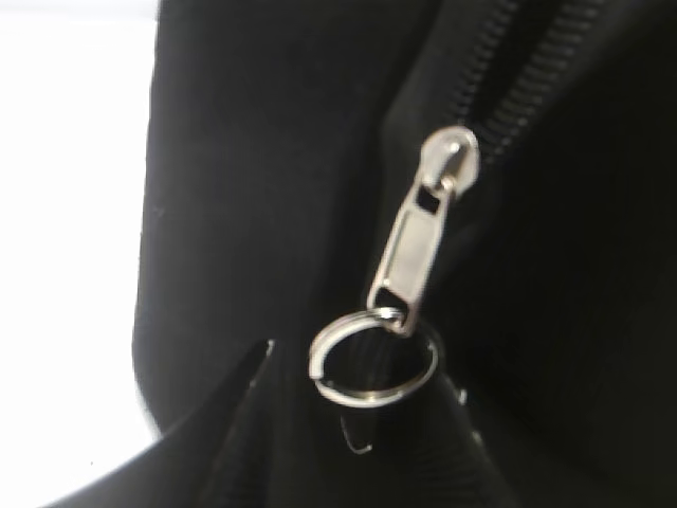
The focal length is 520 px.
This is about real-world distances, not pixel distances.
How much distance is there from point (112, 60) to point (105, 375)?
8.58 inches

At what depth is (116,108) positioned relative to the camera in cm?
28.7

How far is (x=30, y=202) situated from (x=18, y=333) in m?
0.068

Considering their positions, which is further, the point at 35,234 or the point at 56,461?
the point at 35,234

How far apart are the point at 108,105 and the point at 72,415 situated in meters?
0.181

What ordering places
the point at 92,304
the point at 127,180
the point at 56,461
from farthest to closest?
the point at 127,180, the point at 92,304, the point at 56,461

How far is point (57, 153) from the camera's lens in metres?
0.252

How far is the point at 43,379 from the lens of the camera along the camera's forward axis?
17.4cm

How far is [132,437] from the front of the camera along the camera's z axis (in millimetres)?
165

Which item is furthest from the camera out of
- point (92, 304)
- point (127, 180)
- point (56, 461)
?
point (127, 180)

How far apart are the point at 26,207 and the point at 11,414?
0.315 feet

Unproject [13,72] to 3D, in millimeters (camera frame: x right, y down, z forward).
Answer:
(-183, -93, 292)

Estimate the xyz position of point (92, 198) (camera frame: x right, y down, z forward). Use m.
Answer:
(-0.113, -0.018, 0.236)

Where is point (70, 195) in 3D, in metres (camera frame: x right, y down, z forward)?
(-0.122, -0.020, 0.235)

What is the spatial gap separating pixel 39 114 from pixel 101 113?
0.094 feet

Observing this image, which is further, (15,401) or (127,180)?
(127,180)

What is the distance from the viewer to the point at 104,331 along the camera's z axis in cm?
19.0

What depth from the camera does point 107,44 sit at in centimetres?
33.2

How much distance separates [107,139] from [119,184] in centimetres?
3.7

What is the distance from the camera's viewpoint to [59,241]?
8.48 inches

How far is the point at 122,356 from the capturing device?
184mm

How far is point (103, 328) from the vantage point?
0.627 ft
